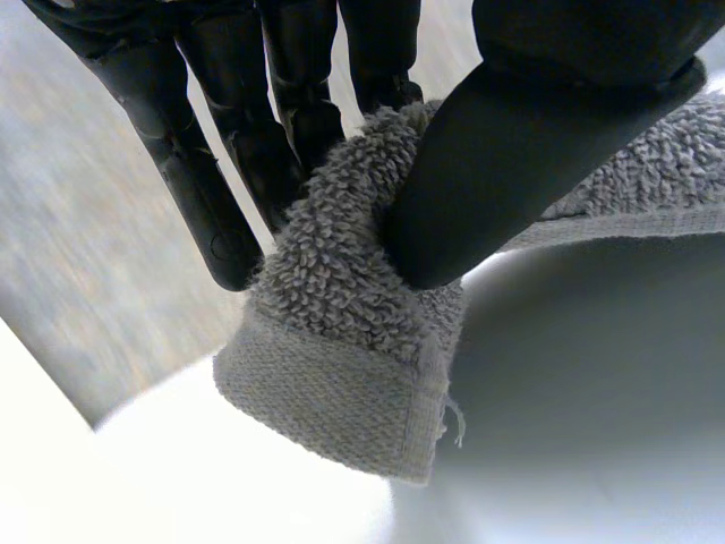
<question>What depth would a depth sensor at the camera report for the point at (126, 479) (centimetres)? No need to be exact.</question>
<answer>46</answer>
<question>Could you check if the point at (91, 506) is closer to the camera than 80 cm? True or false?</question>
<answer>True.</answer>
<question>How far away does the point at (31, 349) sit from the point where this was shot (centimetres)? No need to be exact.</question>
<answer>60</answer>
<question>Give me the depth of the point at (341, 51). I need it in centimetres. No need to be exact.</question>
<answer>64</answer>
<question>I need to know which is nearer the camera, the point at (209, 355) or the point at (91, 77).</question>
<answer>point at (91, 77)</answer>
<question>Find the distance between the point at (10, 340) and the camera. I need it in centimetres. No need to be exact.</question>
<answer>58</answer>
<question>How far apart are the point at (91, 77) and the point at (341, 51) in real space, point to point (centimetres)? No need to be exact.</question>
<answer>33</answer>
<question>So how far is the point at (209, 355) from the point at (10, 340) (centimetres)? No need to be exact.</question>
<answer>25</answer>
